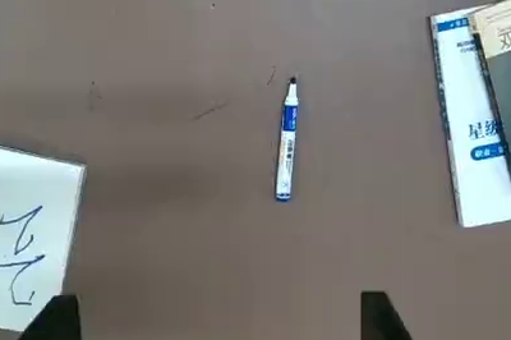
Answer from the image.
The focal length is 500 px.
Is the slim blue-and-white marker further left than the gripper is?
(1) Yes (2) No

2

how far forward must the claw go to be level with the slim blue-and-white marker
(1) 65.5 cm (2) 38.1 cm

2

